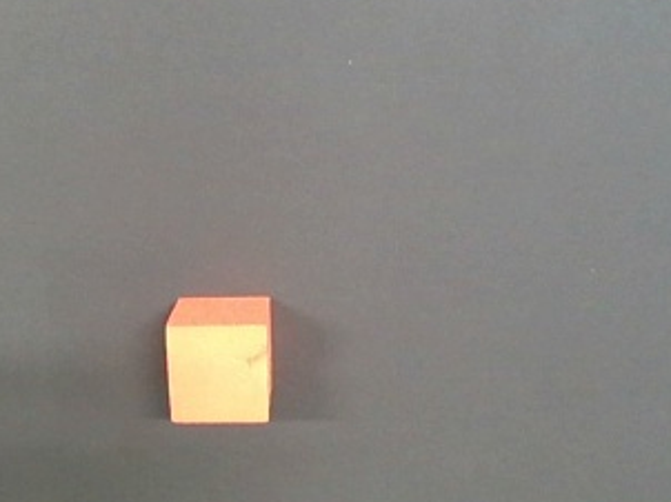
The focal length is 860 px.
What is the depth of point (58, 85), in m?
0.54
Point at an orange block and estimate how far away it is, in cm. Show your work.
Position in the image: (218, 336)
Edge pixels: (219, 298), (219, 423)
Size in the image = 423 - 298 = 125 px
Real size ≈ 7.9 cm
Distance = focal length * real size / size in the image = 860 * 7.9 / 125 = 54.4 cm
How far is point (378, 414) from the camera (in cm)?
57.9
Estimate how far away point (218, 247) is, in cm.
55.6
